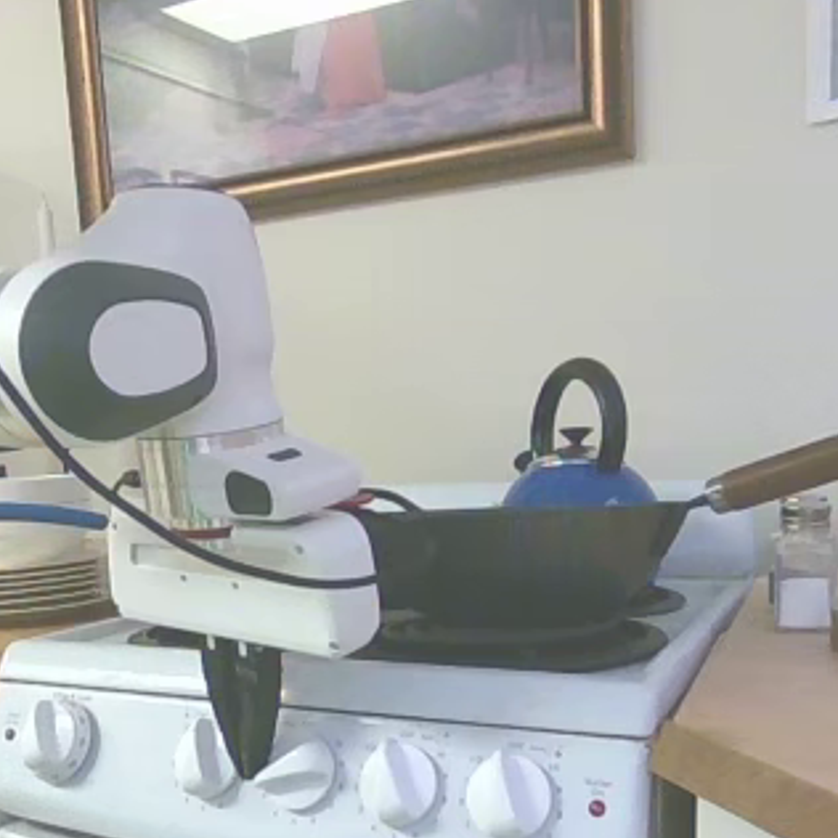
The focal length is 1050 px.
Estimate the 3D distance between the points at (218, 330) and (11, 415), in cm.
11.8
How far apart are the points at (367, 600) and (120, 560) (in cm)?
18.3
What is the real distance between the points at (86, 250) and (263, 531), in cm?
16.7
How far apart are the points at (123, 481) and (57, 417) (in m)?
0.175
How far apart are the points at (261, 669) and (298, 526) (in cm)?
11.5
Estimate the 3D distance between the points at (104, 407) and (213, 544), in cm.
13.4
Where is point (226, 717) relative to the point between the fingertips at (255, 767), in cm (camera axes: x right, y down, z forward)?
-1.7, -3.3, -1.1
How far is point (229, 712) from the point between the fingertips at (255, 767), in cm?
4.3
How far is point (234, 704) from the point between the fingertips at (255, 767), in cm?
4.7
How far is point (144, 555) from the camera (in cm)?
65.8
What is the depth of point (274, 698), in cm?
64.6
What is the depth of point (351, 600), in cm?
56.5
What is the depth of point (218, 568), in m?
0.615
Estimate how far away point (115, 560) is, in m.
0.675
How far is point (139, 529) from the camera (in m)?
0.650
